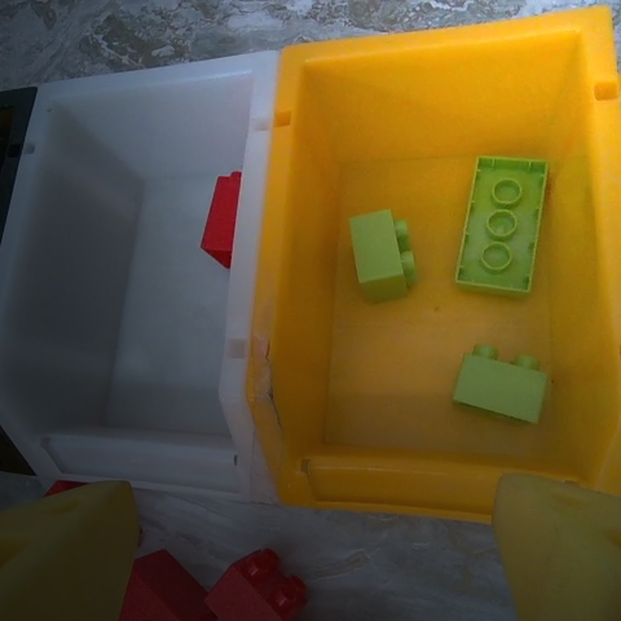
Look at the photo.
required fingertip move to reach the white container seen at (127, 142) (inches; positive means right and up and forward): -3.7, +1.6, +8.0
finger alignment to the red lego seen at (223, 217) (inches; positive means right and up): -1.7, +0.3
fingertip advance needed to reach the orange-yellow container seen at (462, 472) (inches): 2.6
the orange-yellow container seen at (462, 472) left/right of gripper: right
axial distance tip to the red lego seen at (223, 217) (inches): 6.7
